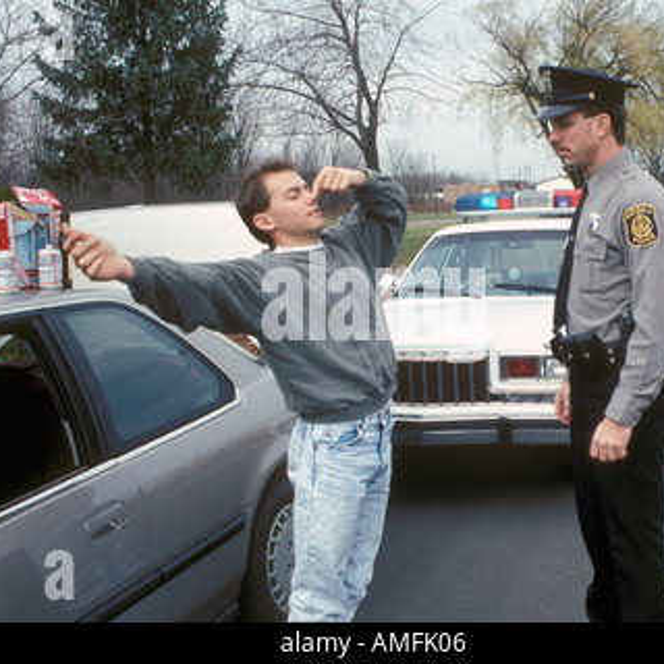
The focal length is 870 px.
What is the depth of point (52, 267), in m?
2.92
